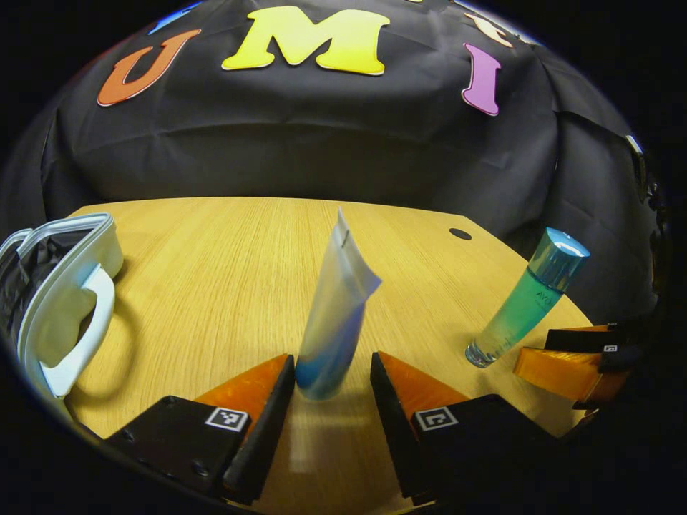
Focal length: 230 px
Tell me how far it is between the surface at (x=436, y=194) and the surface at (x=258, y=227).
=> My estimate is 17 inches.
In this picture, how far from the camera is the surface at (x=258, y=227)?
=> Approximately 13 inches.
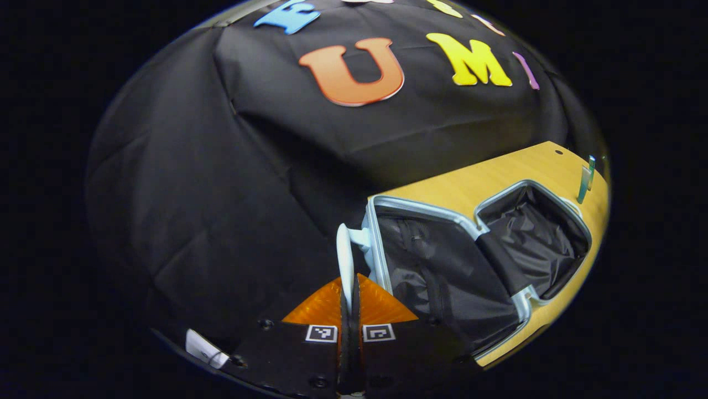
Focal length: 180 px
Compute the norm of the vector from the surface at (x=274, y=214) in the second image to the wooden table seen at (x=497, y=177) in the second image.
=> The distance is about 29 inches.
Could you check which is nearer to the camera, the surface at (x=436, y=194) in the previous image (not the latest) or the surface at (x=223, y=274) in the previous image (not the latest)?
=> The surface at (x=223, y=274) in the previous image (not the latest), by the look of it.
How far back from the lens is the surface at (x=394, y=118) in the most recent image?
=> 18 inches, roughly.
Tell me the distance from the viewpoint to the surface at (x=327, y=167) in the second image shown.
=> Close to 21 inches.
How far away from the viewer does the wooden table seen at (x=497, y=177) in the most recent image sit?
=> Maybe 17 inches.
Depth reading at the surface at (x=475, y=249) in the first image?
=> Maybe 15 inches.
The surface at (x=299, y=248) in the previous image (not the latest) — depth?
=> 11 inches, roughly.
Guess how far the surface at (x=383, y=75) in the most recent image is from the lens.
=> Close to 15 inches.
